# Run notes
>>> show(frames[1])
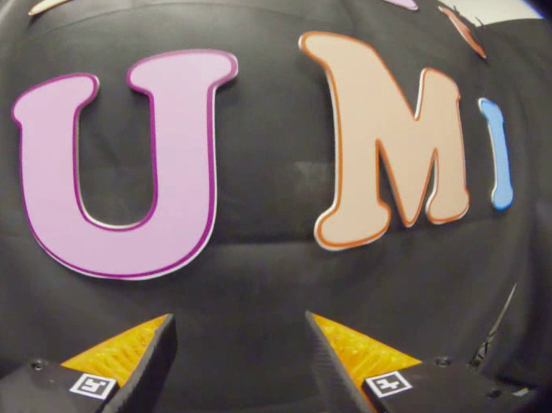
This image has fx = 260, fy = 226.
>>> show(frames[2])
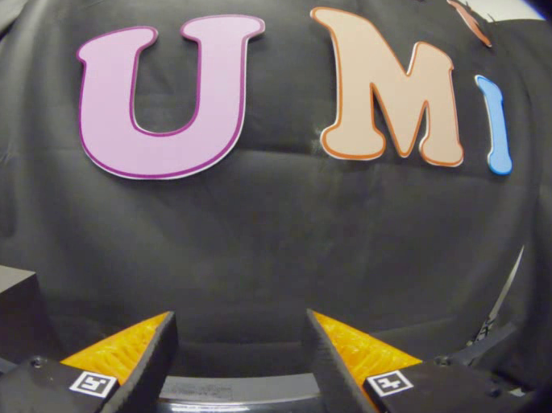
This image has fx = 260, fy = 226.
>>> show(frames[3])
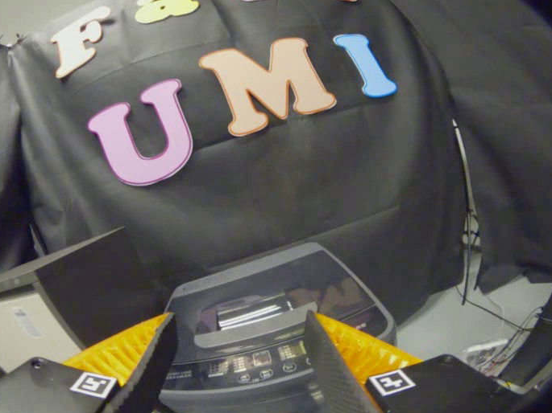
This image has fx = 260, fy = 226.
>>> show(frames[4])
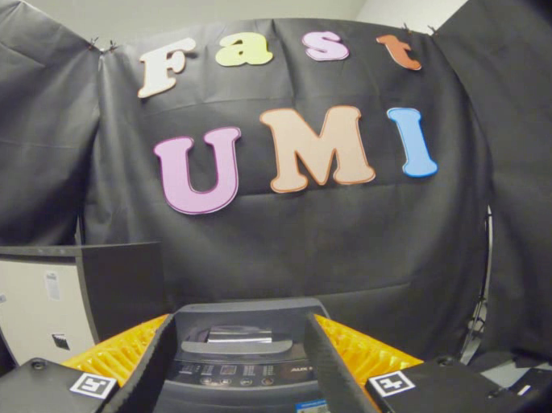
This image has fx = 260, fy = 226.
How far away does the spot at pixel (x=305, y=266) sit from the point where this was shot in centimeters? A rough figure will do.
77
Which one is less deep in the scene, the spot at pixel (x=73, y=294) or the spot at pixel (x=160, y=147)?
spot at pixel (x=73, y=294)
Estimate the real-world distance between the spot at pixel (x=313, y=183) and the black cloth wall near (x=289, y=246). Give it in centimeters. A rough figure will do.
23
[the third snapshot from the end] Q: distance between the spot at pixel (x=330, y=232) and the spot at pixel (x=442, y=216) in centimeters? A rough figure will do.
24
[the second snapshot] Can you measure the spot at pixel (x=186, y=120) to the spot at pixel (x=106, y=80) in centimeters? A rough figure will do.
17
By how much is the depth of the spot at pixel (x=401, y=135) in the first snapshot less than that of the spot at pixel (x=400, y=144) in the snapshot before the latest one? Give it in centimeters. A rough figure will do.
41
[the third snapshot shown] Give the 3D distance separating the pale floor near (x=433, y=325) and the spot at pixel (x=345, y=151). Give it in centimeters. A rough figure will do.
91
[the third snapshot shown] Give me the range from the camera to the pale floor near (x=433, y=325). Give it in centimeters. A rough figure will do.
87
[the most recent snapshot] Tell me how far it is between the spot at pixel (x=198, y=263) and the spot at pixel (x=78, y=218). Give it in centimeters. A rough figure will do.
56
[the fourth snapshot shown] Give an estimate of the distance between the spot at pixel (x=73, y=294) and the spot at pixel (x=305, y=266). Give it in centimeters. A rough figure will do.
62
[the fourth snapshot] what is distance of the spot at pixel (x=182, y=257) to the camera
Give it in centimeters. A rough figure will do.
80
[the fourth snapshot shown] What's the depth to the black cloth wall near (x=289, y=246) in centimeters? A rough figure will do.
78
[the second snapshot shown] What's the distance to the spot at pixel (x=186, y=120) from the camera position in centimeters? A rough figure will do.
34
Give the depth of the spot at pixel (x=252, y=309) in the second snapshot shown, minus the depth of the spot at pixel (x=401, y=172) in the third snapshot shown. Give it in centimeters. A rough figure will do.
-37
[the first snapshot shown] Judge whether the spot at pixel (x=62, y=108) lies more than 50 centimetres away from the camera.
no
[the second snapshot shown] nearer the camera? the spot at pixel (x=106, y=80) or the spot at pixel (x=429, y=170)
spot at pixel (x=106, y=80)
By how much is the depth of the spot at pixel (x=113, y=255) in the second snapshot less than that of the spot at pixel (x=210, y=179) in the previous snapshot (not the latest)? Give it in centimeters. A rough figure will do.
34
